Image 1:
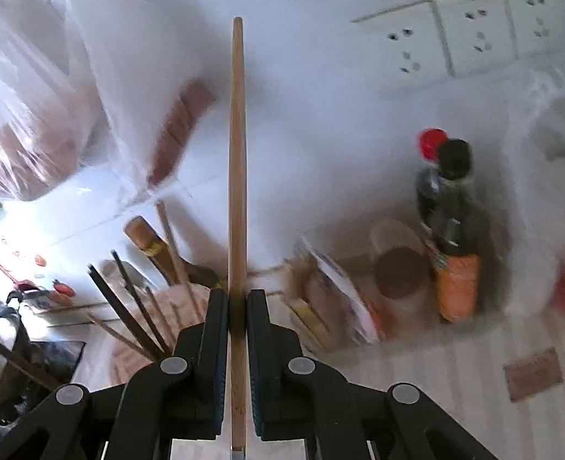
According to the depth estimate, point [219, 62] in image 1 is 0.309 metres from the camera.
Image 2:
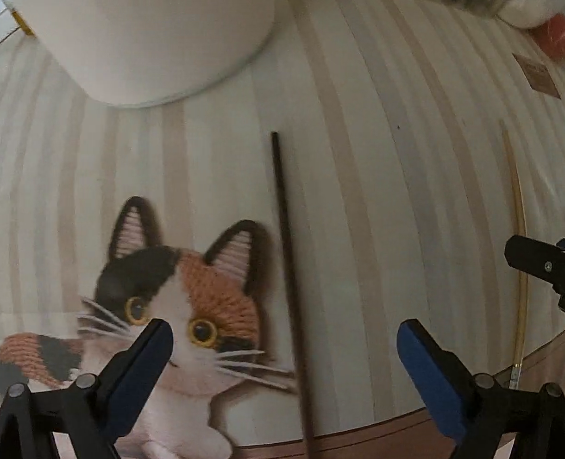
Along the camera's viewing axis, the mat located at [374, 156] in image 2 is 0.156 metres out.
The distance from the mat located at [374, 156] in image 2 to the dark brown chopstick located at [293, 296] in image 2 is 0.092 metres.
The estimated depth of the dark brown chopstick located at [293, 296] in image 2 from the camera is 0.142 metres.
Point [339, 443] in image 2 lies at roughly 0.128 metres from the camera.
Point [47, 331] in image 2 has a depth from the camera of 0.133 metres.
